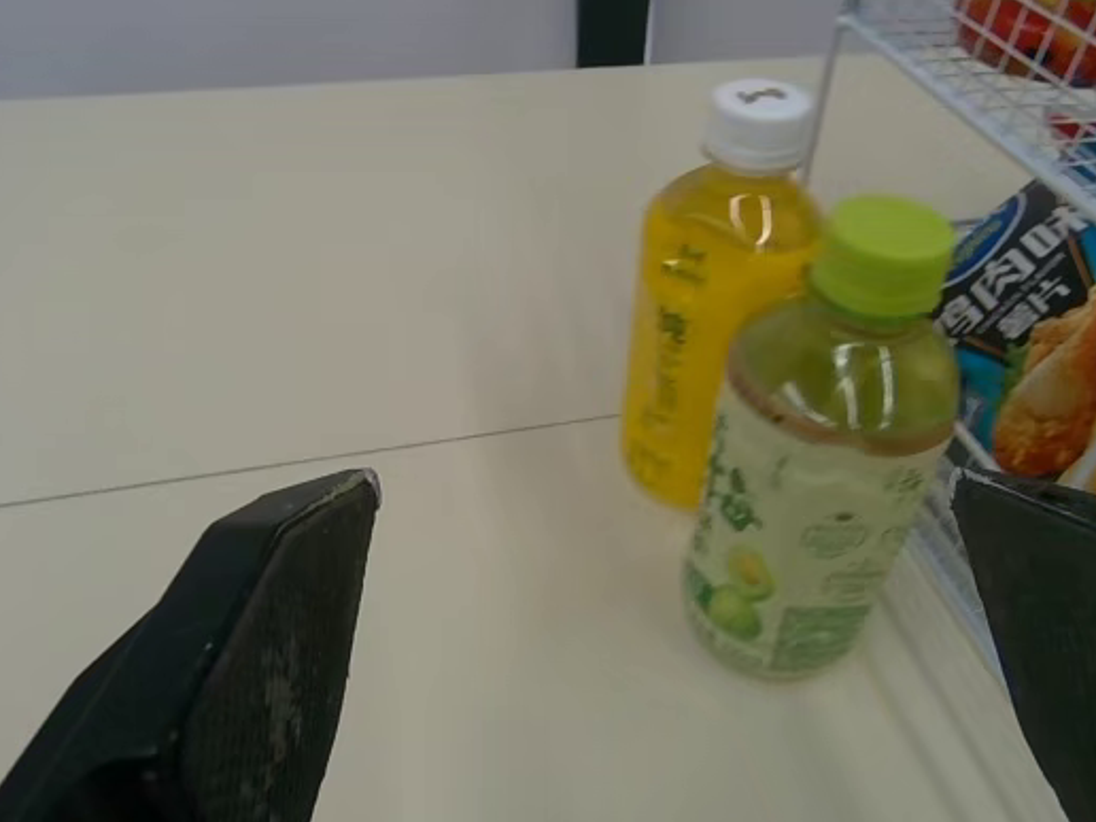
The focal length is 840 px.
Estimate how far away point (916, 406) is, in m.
0.204
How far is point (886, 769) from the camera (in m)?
0.250
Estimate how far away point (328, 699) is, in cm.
8.4
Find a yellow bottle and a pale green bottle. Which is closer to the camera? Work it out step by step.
Yellow bottle: pixel (712, 309), depth: about 26.4 cm
Pale green bottle: pixel (827, 455), depth: about 20.9 cm
Depths: 20.9 < 26.4
Closer to the camera: pale green bottle
